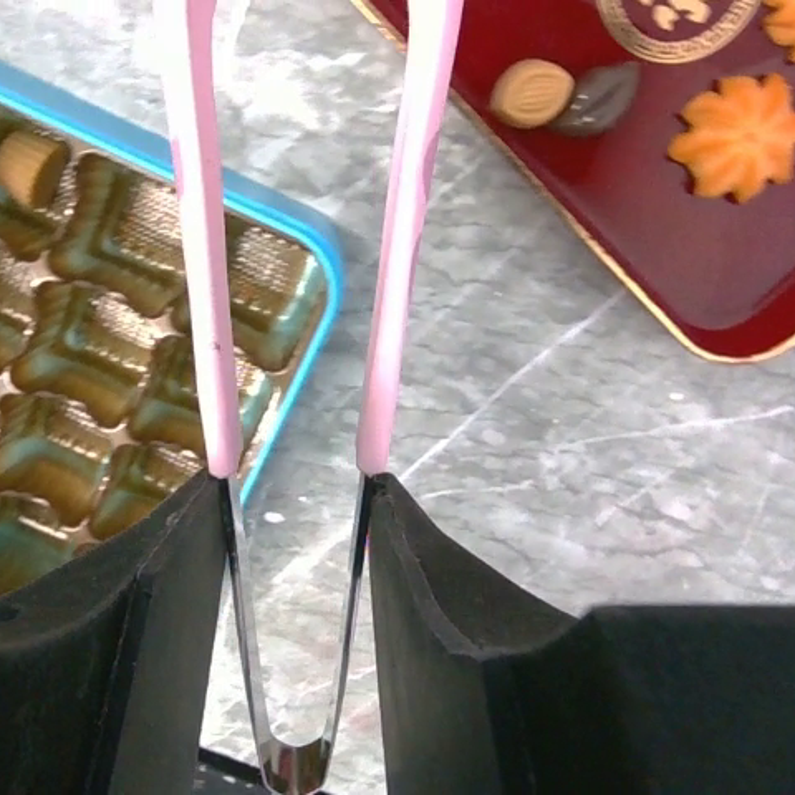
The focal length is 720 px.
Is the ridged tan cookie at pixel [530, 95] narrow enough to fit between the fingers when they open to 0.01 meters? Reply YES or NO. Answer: NO.
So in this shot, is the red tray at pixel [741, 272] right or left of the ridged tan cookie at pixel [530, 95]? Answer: Right.
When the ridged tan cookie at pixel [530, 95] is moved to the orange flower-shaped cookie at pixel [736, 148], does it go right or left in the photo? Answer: Right.
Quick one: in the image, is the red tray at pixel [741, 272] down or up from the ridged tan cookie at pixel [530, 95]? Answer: Down.
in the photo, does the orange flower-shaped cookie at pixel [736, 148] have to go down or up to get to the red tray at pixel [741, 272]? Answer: Down.
